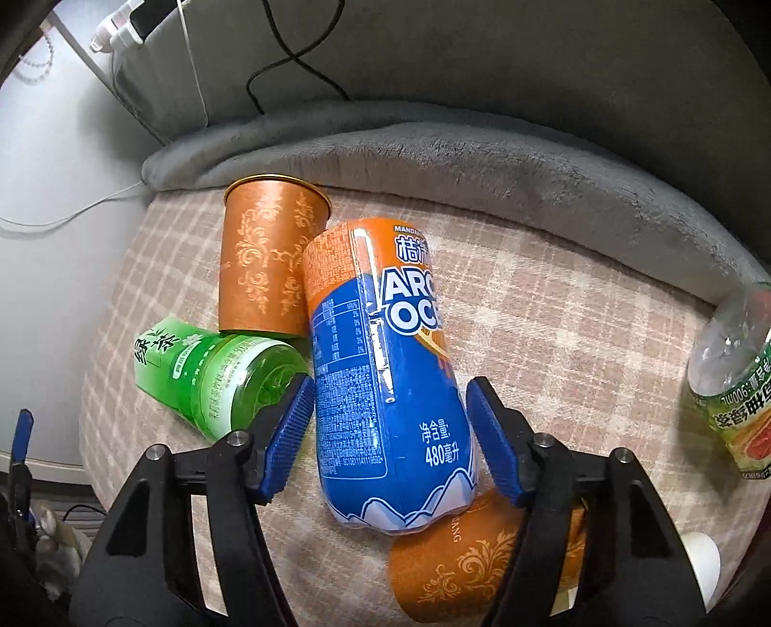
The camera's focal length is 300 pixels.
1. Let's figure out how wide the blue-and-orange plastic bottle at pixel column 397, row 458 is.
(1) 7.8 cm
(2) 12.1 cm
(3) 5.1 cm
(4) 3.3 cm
3
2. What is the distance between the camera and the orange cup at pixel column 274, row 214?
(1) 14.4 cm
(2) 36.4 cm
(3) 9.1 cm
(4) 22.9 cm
1
